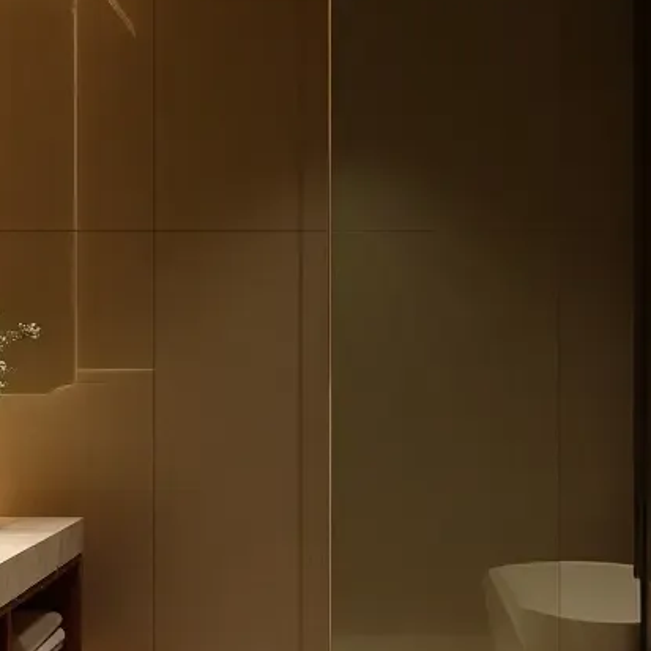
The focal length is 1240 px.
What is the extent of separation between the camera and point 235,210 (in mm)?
3667

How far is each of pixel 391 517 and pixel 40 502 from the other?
1077mm

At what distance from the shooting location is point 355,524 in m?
3.32

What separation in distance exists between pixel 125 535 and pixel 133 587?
0.51ft

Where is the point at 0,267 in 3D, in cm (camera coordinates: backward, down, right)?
(-366, -17, -96)

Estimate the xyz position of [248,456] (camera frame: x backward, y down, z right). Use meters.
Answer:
(-3.65, 0.39, -0.23)

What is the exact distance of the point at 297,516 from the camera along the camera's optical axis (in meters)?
3.64

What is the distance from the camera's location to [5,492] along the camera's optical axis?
365 centimetres

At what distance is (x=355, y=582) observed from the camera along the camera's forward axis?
10.8 ft

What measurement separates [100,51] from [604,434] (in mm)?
1827

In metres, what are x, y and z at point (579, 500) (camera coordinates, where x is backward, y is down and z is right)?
(-3.39, 0.48, 0.70)

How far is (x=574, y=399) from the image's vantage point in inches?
133

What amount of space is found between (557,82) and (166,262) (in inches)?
48.3

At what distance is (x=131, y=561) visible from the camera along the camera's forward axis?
143 inches

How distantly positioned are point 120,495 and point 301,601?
622 millimetres

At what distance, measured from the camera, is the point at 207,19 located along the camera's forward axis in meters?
3.69

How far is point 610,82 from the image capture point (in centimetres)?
348

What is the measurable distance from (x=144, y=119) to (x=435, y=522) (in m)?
1.45
